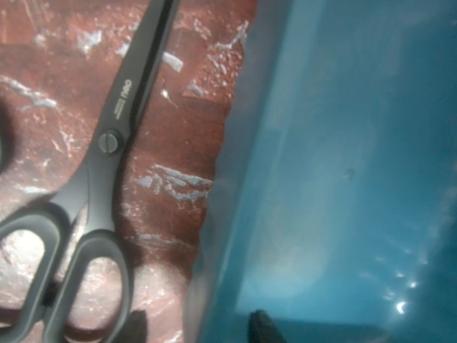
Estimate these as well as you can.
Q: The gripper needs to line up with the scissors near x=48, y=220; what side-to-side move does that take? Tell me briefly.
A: Should be 6.2 centimetres left.
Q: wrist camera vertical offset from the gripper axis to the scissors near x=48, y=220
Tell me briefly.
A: 3.2 centimetres up.
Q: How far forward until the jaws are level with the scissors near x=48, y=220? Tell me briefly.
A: The scissors near x=48, y=220: 1.9 centimetres.
